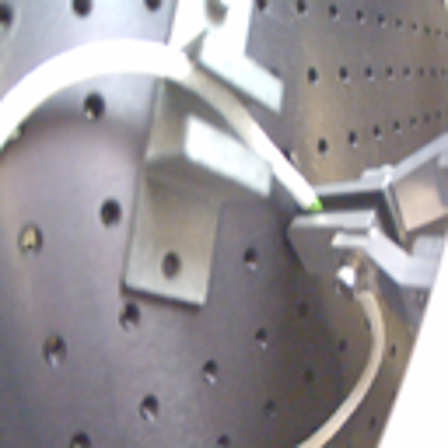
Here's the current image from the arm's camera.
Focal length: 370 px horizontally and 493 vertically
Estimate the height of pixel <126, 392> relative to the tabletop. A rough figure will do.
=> 0 centimetres
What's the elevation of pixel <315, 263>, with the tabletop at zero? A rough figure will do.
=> 2 centimetres
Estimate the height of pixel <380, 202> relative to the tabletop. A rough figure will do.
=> 4 centimetres
